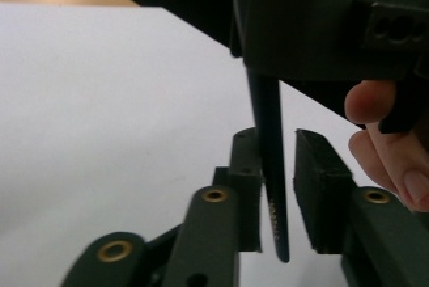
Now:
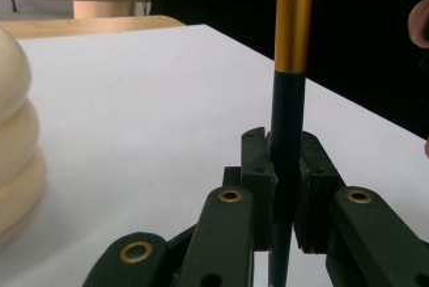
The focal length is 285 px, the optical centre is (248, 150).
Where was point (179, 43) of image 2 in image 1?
[131, 24]
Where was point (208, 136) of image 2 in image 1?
[158, 125]
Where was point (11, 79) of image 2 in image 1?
out of view
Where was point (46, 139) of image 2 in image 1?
out of view
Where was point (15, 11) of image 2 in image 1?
out of view
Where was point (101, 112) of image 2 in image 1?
[30, 92]
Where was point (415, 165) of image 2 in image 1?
hidden
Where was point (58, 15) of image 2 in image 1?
out of view
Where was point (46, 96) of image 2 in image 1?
out of view
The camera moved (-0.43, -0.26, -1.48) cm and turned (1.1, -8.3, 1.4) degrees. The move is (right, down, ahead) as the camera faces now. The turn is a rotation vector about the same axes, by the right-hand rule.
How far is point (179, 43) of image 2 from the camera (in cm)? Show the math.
Same point in image 1: (131, 24)
Lens distortion: small
Corrected for the turn = (131, 24) rotated by (-1.1, 8.3, -1.4) degrees = (175, 38)
Parallax in y = 38 − 43 = -5 px, too small to triangulate
Depth ≈ 44.3 cm
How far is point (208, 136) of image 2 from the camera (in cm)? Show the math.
Same point in image 1: (158, 125)
Lens distortion: small
Corrected for the turn = (158, 125) rotated by (-1.1, 8.3, -1.4) degrees = (201, 133)
Parallax in x = 201 − 208 = -7 px, too small to triangulate
Depth ≈ 28.6 cm
